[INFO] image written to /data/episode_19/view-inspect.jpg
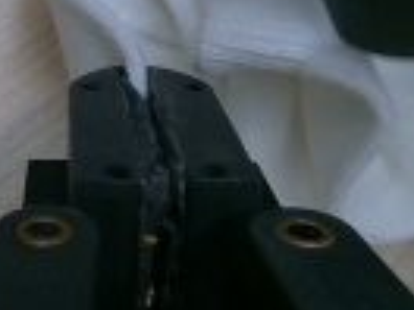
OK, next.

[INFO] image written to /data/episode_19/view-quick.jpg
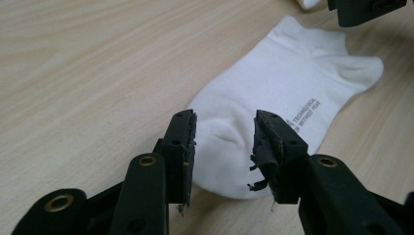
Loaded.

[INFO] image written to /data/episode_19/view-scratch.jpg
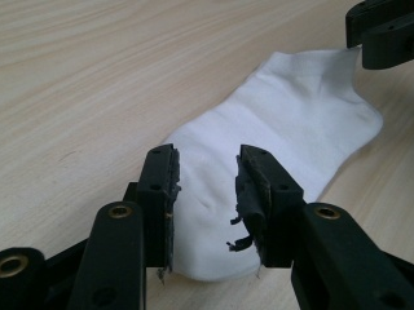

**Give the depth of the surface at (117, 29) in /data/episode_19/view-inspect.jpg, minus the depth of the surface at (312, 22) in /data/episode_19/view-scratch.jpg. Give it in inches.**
-7.4in.

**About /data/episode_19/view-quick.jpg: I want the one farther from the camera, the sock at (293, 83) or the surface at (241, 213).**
The sock at (293, 83).

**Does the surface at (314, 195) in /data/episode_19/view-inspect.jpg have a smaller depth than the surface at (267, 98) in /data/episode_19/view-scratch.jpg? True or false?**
True.

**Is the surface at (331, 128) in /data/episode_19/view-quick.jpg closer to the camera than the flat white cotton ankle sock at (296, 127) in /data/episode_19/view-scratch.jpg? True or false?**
True.

